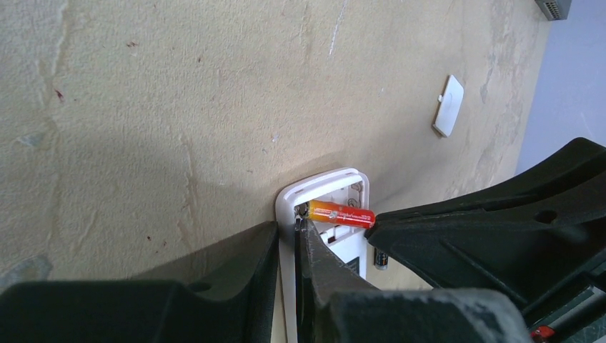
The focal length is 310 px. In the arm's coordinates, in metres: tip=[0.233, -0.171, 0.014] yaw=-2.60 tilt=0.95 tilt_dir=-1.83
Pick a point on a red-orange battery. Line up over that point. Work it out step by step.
Red-orange battery: pixel (321, 211)
Spot straight below the gripper: (291, 224)
Error right in the picture ≈ 0.013 m
Error up in the picture ≈ 0.005 m
Picture right, in the arm's axes = (cos(yaw), sin(yaw)) = (cos(-2.60), sin(-2.60)) = (-0.857, -0.516)
Picture up, in the arm's axes = (-sin(yaw), cos(yaw)) = (0.516, -0.857)
Move = error right × picture right + error up × picture up = 0.013 × (-0.857, -0.516) + 0.005 × (0.516, -0.857) = (-0.009, -0.011) m
Target = tip + move = (0.233, -0.171) + (-0.009, -0.011) = (0.224, -0.182) m
Length of the move = √((-0.009)² + (-0.011)²) = 0.014 m
Lined up already (within 0.02 m)? 0.014 < 0.02, so yes
